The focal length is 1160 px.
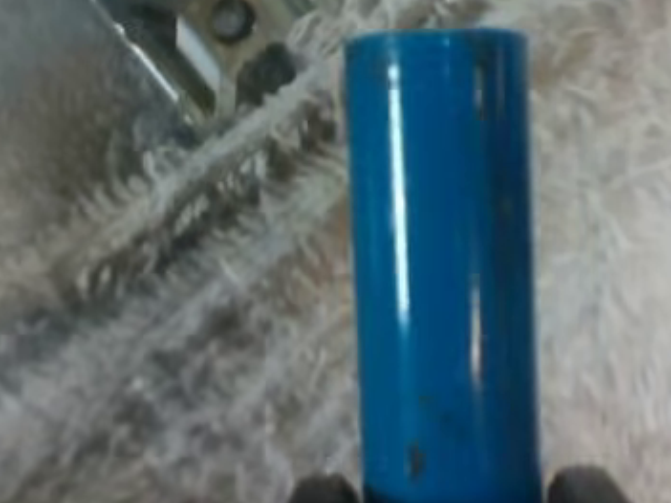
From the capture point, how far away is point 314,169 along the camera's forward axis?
159 mm

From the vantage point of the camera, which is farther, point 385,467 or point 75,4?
point 75,4

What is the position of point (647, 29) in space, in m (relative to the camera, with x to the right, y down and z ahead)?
(0.044, -0.032, 0.162)

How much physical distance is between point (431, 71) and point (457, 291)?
17 mm

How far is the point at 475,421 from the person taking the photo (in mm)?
91

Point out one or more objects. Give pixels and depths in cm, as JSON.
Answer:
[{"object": "blue cylinder", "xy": [440, 280], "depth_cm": 9.1}, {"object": "fixture rail", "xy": [226, 8], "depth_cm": 14.9}]

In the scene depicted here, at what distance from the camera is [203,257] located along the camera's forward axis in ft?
0.520

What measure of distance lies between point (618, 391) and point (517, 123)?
0.079m

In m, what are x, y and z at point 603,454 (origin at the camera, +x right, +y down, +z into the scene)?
(0.037, 0.028, 0.161)

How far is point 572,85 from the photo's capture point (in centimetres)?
16.2

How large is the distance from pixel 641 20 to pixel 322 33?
0.150ft

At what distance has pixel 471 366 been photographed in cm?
9.1

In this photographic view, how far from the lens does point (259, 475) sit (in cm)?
15.9

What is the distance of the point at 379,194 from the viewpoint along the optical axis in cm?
9.3

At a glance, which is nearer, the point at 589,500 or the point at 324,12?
the point at 589,500

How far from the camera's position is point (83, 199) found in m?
0.158
